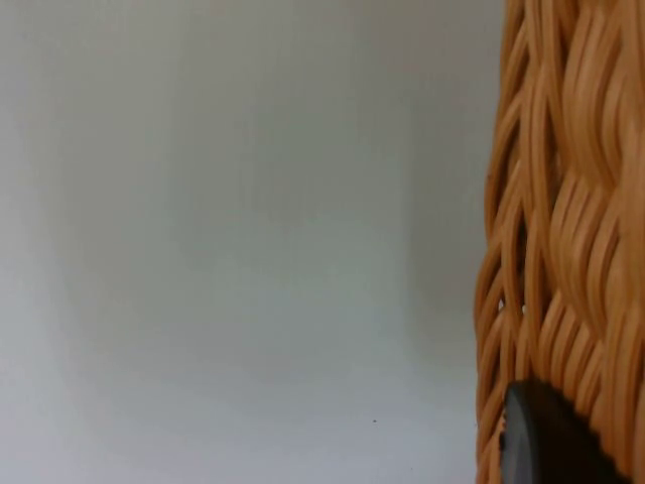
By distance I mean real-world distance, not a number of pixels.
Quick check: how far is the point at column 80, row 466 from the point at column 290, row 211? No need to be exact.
12 cm
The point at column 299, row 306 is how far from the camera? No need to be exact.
24 cm
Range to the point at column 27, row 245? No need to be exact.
20 cm
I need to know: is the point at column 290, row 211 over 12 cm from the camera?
yes
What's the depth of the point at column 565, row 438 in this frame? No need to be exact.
12 cm
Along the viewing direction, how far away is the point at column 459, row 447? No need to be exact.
30 cm
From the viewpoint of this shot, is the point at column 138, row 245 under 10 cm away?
no
